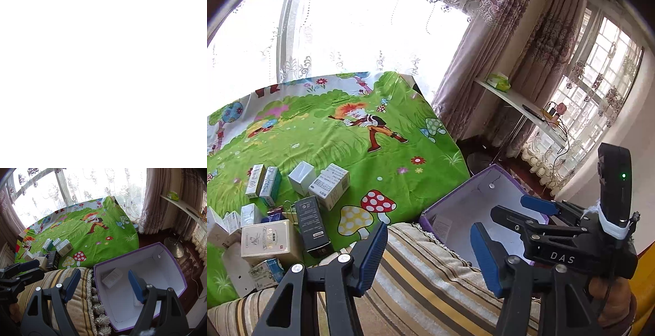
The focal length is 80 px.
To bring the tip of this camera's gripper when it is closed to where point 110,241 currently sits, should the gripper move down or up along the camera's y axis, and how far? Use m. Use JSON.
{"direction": "up", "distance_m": 0.065}

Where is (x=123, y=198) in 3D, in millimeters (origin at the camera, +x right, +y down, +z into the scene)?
(217, -569, 760)

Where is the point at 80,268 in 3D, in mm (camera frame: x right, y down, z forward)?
(-82, 68, 252)

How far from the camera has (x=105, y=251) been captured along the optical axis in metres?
0.313

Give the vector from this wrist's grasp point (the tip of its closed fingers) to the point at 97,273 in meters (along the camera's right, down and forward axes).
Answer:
(-0.029, 0.053, 0.145)

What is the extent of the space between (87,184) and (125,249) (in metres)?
0.706

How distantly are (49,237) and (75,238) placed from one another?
0.234m

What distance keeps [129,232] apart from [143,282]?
0.303m

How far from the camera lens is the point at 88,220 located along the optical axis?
1.607 ft

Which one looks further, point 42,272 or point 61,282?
point 61,282

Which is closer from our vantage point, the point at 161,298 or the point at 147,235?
the point at 161,298

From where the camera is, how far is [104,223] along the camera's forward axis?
43.9cm

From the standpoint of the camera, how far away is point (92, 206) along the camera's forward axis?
2.001 ft

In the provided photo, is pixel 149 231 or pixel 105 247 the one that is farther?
pixel 149 231

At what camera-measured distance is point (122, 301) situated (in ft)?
0.864

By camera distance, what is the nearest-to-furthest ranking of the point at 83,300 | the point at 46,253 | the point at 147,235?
1. the point at 83,300
2. the point at 46,253
3. the point at 147,235

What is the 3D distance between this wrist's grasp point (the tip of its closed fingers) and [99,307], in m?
0.112

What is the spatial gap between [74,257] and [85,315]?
0.241 m

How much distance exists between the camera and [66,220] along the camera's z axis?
56.1cm

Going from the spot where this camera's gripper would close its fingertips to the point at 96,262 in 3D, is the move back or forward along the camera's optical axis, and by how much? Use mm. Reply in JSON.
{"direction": "forward", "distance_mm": 157}

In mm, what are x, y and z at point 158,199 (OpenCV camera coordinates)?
(603, -551, 609)

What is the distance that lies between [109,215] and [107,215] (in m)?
0.016

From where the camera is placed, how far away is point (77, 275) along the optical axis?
105 mm

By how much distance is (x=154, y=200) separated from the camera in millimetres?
625

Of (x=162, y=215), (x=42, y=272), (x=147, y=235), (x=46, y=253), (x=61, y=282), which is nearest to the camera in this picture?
(x=42, y=272)

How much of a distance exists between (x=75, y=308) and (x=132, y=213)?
1.125 m

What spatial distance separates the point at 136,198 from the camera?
0.774m
